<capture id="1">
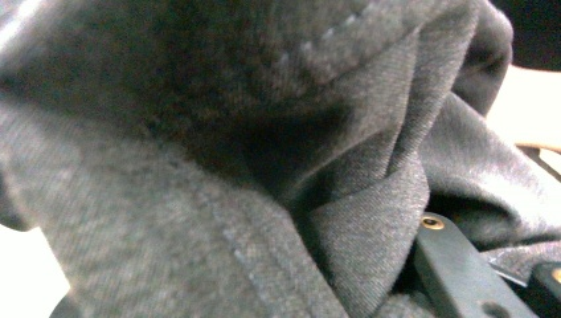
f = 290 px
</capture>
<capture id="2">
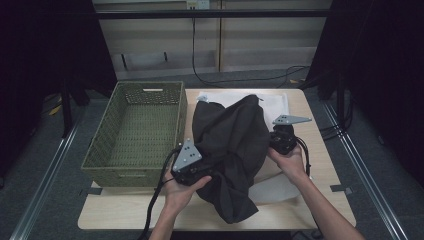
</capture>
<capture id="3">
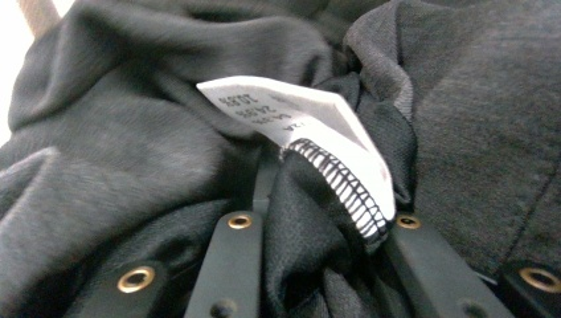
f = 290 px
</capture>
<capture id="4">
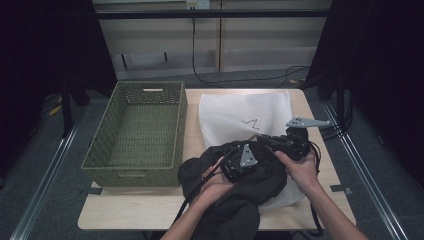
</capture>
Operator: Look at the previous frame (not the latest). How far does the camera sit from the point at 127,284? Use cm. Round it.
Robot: roughly 6 centimetres
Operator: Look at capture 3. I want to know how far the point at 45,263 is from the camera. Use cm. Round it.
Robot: roughly 7 centimetres
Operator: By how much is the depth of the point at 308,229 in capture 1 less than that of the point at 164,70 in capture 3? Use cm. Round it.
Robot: 3 centimetres
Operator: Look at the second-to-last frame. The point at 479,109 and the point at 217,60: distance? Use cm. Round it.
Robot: roughly 9 centimetres
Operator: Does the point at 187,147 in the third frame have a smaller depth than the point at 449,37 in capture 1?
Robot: no
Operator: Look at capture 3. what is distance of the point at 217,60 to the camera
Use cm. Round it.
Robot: roughly 10 centimetres
